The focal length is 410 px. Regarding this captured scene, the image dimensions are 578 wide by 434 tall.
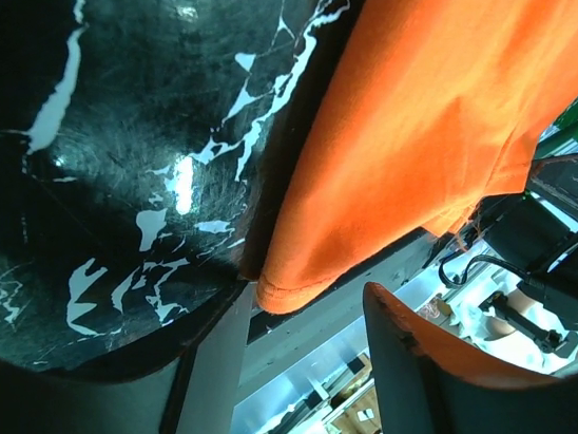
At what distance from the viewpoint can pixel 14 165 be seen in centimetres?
6.2

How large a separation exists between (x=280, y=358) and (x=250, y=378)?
0.03 metres

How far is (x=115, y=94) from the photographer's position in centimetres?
6.4

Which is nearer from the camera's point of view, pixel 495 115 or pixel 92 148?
pixel 92 148

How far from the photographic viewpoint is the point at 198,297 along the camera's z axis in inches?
5.37

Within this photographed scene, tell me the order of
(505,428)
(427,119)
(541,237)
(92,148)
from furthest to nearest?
(541,237) → (427,119) → (92,148) → (505,428)

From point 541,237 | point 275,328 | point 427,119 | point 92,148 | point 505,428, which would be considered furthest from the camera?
point 541,237

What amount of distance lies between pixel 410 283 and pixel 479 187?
0.28m

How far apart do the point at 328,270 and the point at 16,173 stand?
101mm

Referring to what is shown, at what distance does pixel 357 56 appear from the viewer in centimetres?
8.7

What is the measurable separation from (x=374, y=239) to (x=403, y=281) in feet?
0.79

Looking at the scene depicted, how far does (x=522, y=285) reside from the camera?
0.38 m

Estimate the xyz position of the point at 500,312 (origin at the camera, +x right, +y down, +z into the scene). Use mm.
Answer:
(703, 315, 1313)

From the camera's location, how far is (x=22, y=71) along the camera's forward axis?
0.05 m

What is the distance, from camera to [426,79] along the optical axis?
0.11 meters

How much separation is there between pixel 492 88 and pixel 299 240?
8.6cm

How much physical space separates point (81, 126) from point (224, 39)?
0.03 metres

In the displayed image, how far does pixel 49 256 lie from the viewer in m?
0.08

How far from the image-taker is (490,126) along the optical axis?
0.15 metres

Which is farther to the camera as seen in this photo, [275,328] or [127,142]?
[275,328]

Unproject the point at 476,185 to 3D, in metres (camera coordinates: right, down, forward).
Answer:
(0.075, -0.013, 0.161)

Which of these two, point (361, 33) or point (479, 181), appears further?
point (479, 181)

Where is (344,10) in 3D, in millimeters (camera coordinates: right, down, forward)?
(11, -40, 81)
